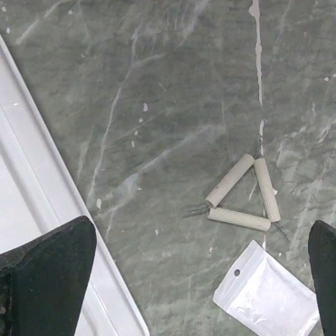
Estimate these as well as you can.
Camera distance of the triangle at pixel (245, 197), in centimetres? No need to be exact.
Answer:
~33 centimetres
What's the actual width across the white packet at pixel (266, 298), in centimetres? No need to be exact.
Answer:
~6 centimetres
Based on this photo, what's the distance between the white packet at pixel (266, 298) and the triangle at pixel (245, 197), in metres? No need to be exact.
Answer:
~0.09 metres
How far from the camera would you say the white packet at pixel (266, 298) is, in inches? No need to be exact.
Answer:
~13 inches
